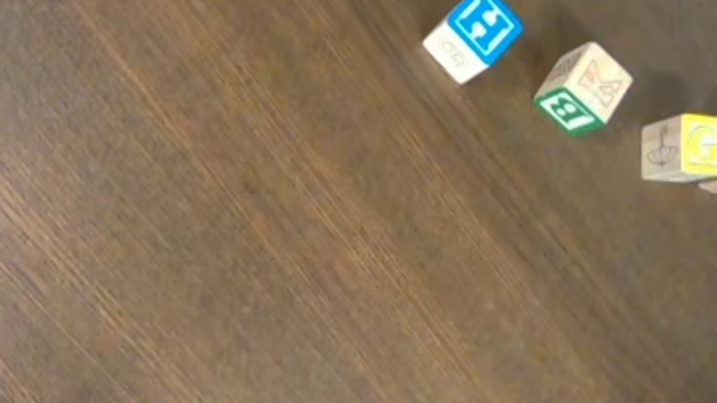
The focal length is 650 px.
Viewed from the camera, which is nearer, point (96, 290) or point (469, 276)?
point (96, 290)

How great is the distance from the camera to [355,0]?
327 millimetres

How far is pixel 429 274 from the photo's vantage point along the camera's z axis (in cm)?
32.2

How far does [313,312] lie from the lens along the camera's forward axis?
11.95 inches

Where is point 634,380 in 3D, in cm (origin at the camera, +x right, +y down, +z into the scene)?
(15.0, 9.7, 34.8)

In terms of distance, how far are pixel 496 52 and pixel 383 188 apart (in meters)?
0.084

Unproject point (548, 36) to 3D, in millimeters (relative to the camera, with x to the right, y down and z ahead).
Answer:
(103, -89, 356)

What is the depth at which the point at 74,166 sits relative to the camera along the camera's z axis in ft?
0.924

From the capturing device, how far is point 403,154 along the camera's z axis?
1.066 feet

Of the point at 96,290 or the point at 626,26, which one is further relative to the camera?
the point at 626,26

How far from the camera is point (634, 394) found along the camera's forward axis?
34.7cm

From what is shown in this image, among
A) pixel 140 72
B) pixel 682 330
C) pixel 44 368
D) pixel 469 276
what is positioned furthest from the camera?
pixel 682 330

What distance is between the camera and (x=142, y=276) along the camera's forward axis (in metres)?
0.284

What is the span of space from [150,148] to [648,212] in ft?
0.874

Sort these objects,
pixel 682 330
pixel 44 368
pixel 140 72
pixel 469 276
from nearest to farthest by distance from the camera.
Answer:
pixel 44 368 → pixel 140 72 → pixel 469 276 → pixel 682 330

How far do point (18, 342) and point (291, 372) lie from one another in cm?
11.8

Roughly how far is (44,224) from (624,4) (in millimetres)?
325

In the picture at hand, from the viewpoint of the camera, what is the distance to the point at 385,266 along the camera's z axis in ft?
1.036

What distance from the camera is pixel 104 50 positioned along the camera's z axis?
291mm

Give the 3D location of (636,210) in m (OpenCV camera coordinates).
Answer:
(0.154, 0.005, 0.360)

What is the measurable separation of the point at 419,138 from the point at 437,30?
0.052m

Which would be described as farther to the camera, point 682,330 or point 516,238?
point 682,330

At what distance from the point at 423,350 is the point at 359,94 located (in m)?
0.129
